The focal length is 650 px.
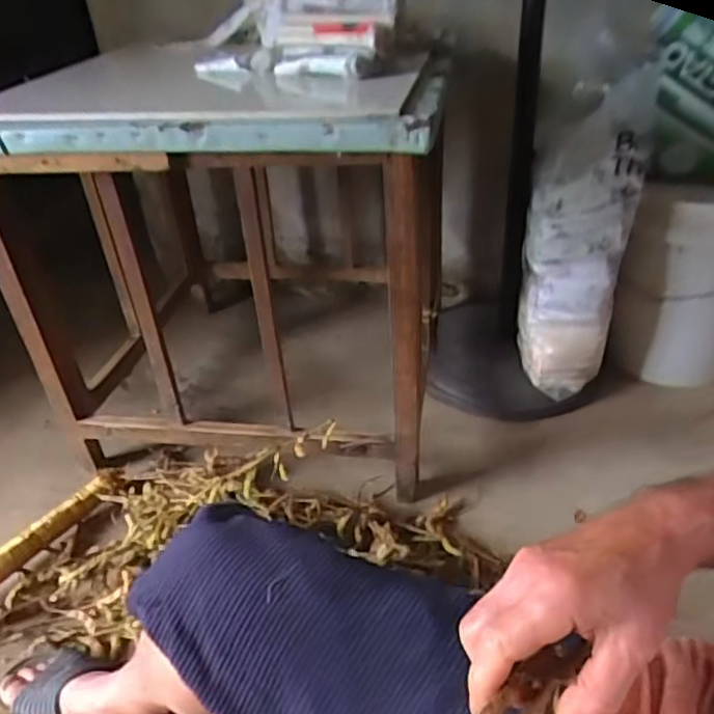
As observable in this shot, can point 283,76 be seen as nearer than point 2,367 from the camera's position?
Yes

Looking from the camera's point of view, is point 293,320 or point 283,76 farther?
point 293,320

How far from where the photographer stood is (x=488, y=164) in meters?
1.389

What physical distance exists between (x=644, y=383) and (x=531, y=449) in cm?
31.1

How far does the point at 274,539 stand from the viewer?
1.620 ft

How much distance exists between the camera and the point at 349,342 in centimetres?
156.3

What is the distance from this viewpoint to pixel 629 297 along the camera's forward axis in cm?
121.9

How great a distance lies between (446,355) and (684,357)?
18.39 inches

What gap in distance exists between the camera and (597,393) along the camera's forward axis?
1297 mm

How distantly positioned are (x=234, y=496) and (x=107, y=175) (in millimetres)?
506

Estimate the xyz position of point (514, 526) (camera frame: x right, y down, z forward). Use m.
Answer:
(0.255, 0.275, 1.057)

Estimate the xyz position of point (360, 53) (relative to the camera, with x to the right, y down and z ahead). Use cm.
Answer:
(0.5, -39.9, 85.5)

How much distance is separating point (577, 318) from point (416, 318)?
0.441m

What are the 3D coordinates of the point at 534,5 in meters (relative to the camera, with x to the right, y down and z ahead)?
(0.277, -0.547, 1.013)

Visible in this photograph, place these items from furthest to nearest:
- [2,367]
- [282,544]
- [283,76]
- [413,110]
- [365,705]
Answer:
1. [2,367]
2. [283,76]
3. [413,110]
4. [282,544]
5. [365,705]

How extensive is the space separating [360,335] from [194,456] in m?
0.540

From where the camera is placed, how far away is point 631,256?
1.173 m

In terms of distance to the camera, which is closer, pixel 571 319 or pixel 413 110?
pixel 413 110

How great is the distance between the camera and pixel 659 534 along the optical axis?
0.354m

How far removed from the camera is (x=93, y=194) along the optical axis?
958 millimetres

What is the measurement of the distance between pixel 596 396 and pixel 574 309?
211 millimetres

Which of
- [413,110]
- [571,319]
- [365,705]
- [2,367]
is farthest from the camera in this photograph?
[2,367]

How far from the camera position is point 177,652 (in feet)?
1.469
